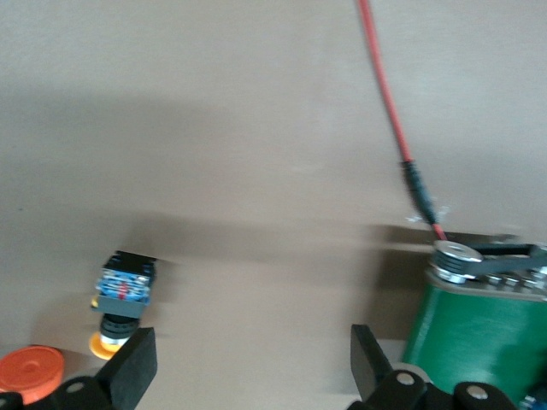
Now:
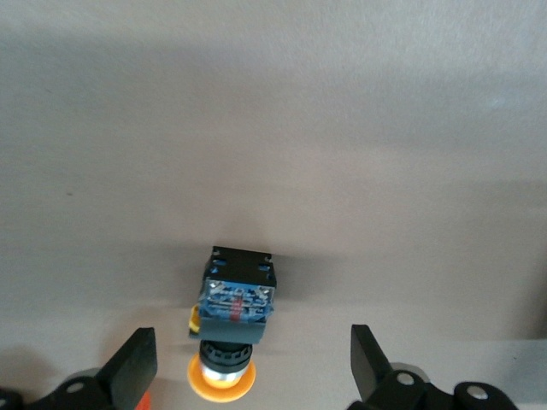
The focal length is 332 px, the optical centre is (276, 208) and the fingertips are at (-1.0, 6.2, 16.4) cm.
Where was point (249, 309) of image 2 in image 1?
[131, 291]
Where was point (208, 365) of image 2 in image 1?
[102, 332]
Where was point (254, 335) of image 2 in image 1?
[134, 310]
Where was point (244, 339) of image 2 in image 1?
[127, 313]
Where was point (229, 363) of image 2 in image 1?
[118, 331]
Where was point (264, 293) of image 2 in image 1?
[141, 280]
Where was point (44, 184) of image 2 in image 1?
[4, 202]
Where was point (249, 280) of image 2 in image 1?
[131, 271]
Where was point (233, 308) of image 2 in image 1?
[120, 290]
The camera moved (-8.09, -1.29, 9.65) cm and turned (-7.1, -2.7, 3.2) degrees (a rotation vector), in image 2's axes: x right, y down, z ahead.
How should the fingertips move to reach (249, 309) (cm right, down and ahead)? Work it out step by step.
Same point in image 1: (131, 291)
Lens distortion: small
Corrected for the turn = (131, 291) rotated by (7.1, 2.7, -3.2) degrees = (156, 254)
Disparity in x = 156 - 249 = -93 px
Pixels from centre = 156 - 276 = -120 px
Depth = (focal length · move right - pixels from centre · move ahead) / disparity = (332 · (-8.09) - (-120) · 9.65) / (-93) = (-2685.88 - (-1158)) / (-93) = -1527.88 / (-93) = 16.4 cm
Right of the camera = (x - centre x) · depth / focal length = (249 - 276) · 16.4 / 332 = -1.3 cm
Down from the camera = (y - centre y) · depth / focal length = (309 - 208) · 16.4 / 332 = 5.0 cm
From the fingertips = (right, down, depth) - fingertips = (-1.3, 5.0, 16.4) - (-1.0, 6.2, 16.4) = (-0.3, -1.2, 0.0) cm
Is that point where the fingertips would close? maybe
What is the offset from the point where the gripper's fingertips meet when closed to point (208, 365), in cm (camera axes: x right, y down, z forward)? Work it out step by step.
Same point in image 1: (102, 332)
Lens distortion: small
Corrected for the turn = (102, 332) rotated by (7.1, 2.7, -3.2) degrees = (133, 293)
Disparity in x = 133 - 208 = -75 px
Pixels from centre = 133 - 276 = -143 px
Depth = (focal length · move right - pixels from centre · move ahead) / disparity = (332 · (-8.09) - (-143) · 9.65) / (-75) = (-2685.88 - (-1379.95)) / (-75) = -1305.93 / (-75) = 17.4 cm
Right of the camera = (x - centre x) · depth / focal length = (208 - 276) · 17.4 / 332 = -3.6 cm
Down from the camera = (y - centre y) · depth / focal length = (365 - 208) · 17.4 / 332 = 8.2 cm
From the fingertips = (right, down, depth) - fingertips = (-3.6, 8.2, 17.4) - (-1.0, 6.2, 16.4) = (-2.6, 2.0, 1.0) cm
Is that point where the fingertips would close? no
